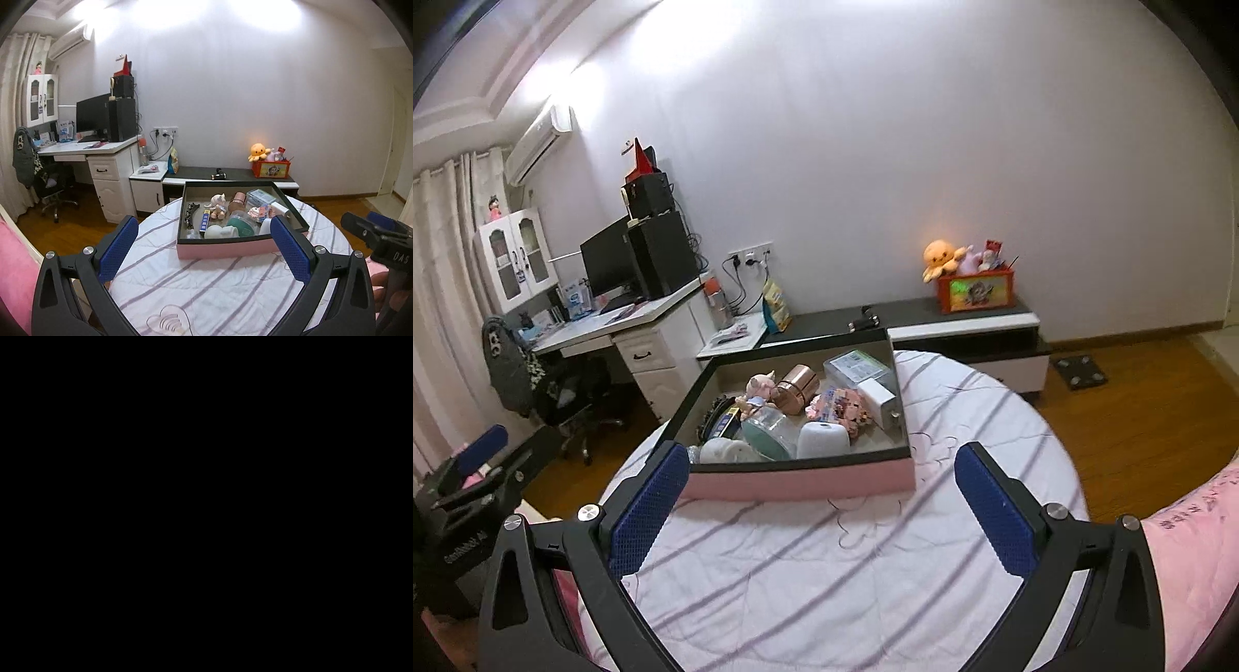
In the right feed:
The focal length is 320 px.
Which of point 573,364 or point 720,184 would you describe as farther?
point 573,364

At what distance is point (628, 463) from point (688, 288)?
116.4cm

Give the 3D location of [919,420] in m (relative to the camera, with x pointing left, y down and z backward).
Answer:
(-0.114, 0.076, -0.348)

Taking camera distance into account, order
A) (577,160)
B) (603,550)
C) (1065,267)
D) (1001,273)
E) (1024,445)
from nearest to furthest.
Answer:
(603,550), (1024,445), (1001,273), (1065,267), (577,160)

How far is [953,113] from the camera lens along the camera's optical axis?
3.282 ft

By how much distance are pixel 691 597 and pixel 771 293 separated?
1.351 metres

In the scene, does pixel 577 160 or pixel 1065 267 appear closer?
pixel 1065 267

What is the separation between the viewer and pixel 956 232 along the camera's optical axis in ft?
4.203

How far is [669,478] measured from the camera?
0.090 meters

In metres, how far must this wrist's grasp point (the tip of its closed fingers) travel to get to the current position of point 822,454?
0.178

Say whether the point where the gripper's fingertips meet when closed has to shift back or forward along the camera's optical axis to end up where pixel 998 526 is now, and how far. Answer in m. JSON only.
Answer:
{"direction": "back", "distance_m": 0.058}

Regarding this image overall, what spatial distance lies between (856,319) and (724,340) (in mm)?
619

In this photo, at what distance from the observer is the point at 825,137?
3.853 ft

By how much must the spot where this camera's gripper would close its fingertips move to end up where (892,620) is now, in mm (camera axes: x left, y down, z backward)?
(-52, 157, -38)

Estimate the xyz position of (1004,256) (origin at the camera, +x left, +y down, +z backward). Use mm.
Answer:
(-880, -465, -1274)

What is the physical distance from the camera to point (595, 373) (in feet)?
5.522

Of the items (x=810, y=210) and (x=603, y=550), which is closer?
(x=603, y=550)

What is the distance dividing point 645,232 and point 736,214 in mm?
458

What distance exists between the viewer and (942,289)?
125.6 cm

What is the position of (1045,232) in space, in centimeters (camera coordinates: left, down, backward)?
(-108.1, -57.9, -116.5)

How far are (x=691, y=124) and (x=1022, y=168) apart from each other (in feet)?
5.275

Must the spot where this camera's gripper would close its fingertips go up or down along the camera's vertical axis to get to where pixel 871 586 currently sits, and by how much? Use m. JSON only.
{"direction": "down", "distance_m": 0.144}

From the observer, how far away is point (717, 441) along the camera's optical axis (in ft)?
1.044

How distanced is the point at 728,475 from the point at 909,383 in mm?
254

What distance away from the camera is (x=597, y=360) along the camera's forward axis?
1776mm

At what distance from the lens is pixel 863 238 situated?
1.383 meters

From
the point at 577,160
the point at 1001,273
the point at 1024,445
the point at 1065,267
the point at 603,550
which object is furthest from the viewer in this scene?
the point at 577,160
